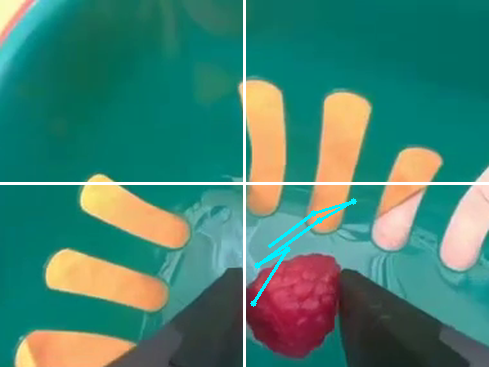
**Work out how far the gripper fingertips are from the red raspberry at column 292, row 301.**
8 mm

